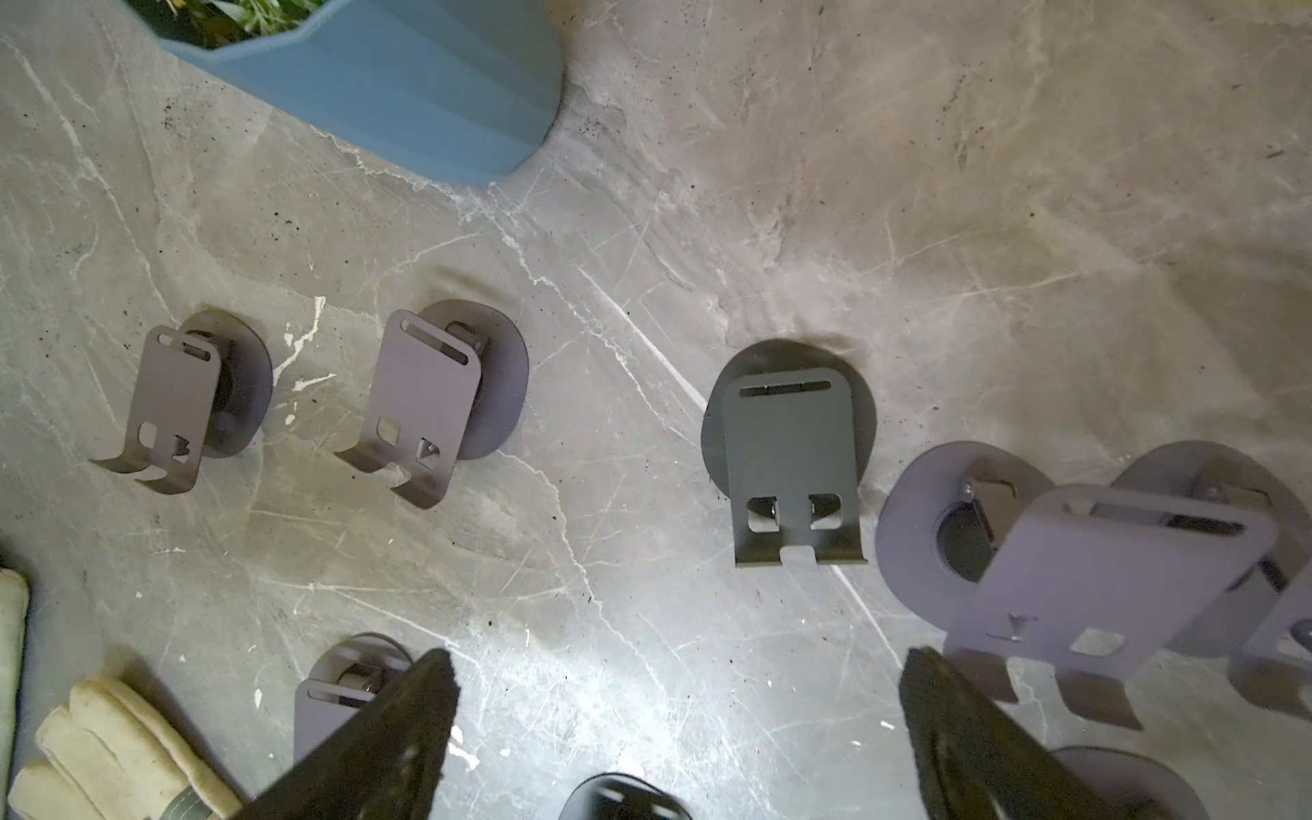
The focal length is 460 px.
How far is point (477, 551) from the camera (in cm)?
26.1
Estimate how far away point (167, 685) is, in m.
0.29
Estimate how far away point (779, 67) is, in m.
0.23
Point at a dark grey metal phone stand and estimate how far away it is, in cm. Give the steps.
Location: (790, 405)
Edges: (702, 452), (869, 452)
Size in pixels = 869 - 702 = 167 px
Real size ≈ 8.1 cm
Distance = focal length * real size / size in pixels = 460 * 8.1 / 167 = 22.3 cm
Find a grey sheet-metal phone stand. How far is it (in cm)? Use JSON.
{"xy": [202, 391], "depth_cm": 26.7}
